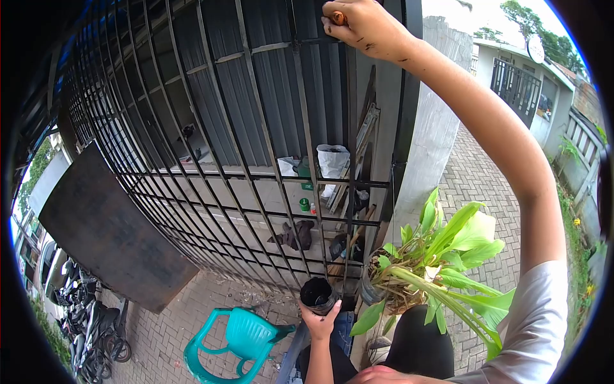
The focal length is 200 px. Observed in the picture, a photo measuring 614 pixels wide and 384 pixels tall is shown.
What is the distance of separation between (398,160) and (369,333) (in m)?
0.742

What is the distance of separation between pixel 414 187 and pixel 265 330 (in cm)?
142.6

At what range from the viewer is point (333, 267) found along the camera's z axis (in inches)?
56.85

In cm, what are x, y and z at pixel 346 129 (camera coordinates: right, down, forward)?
(34.7, -65.3, 188.5)

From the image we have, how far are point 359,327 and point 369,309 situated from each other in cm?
6.1

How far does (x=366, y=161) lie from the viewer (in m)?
2.018

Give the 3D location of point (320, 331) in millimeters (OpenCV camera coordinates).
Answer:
(23, 361, 430)

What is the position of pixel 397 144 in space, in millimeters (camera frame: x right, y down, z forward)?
(208, -122, 436)

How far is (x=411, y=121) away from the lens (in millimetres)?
383

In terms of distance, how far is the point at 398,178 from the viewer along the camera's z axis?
0.503 meters

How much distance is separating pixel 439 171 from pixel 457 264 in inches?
12.00

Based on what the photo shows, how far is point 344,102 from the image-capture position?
5.593 feet

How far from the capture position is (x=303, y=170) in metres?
2.188

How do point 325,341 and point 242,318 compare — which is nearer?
point 325,341

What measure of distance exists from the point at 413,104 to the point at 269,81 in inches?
70.92

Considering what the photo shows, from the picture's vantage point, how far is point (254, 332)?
3.975 feet

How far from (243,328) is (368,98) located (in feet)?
7.215

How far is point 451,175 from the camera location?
2.378 metres

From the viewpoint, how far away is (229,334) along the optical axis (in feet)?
3.994
